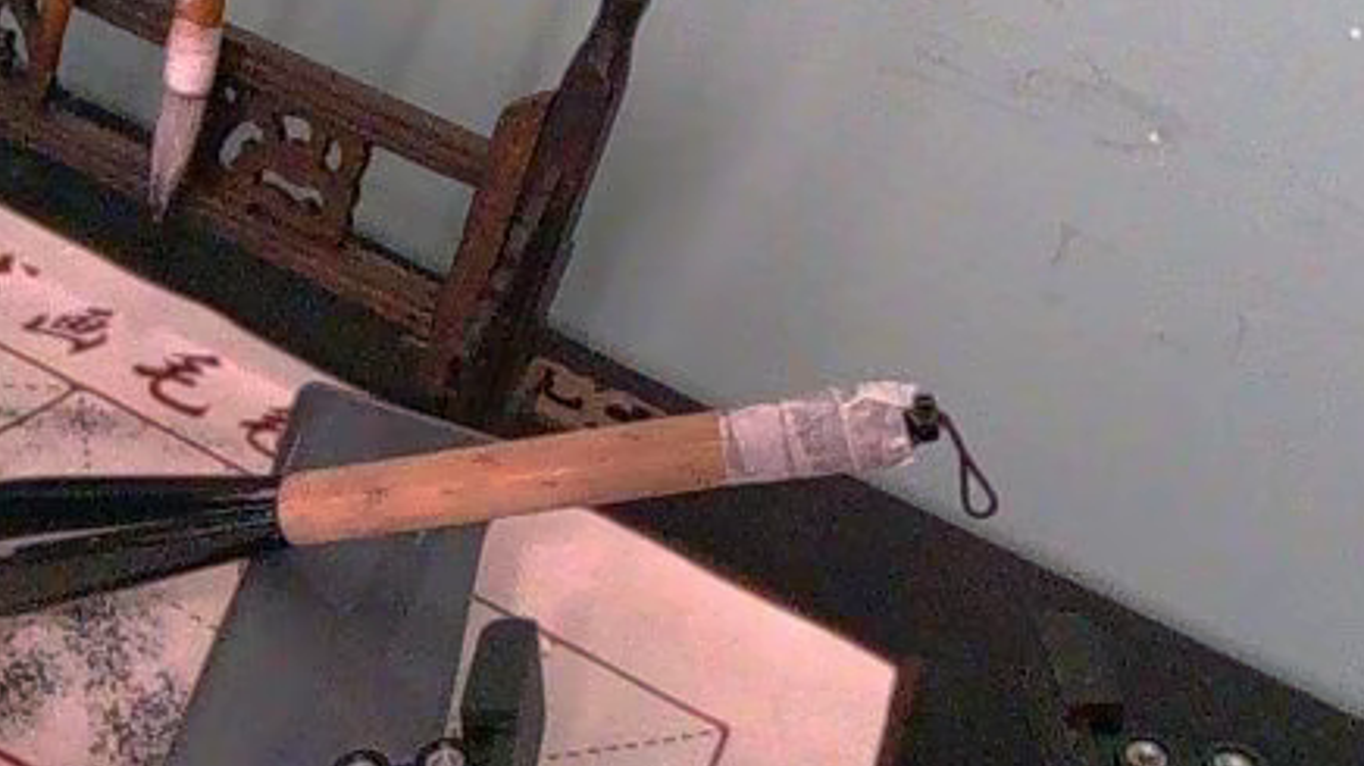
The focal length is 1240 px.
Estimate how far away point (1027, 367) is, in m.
0.42
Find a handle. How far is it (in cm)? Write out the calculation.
Pixel: (839, 429)
Edges: (279, 519), (906, 420)
Apparent span = sqrt((906 - 279)**2 + (519 - 420)**2) = 635 px
Real span ~ 11.1 cm
Distance from the camera = focal length * real span / apparent span = 1240 * 11.1 / 635 = 21.7 cm
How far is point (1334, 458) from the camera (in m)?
0.40
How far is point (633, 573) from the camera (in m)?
0.35
